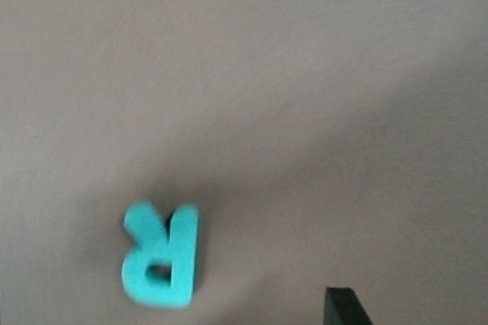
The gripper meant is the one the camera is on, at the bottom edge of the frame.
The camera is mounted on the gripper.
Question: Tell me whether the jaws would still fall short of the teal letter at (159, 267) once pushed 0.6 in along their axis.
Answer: Yep

